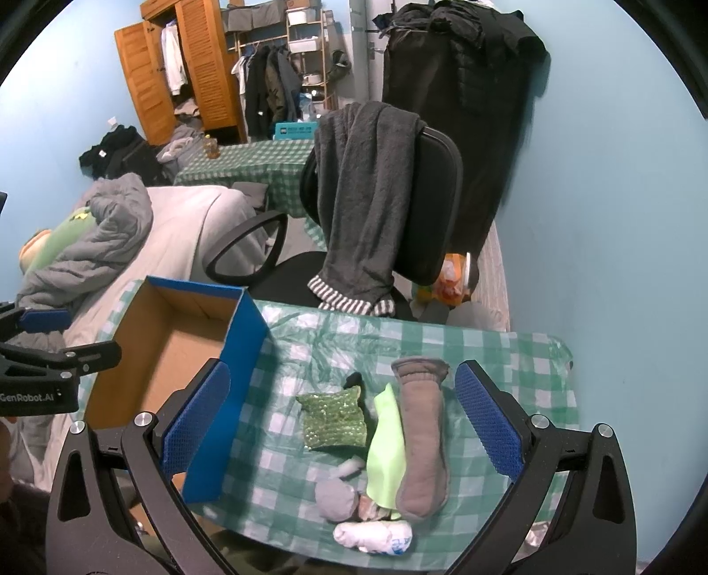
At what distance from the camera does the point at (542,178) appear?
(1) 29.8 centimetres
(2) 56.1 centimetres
2
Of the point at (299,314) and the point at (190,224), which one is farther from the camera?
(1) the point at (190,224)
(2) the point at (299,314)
1
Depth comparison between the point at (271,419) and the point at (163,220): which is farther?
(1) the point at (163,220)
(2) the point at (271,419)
1
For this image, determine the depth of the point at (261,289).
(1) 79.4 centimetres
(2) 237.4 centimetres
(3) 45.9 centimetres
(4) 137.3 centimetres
1
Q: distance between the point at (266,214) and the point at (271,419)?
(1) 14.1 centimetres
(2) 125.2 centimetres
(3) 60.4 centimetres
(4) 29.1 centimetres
3
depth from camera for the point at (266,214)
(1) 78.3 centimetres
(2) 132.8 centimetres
1
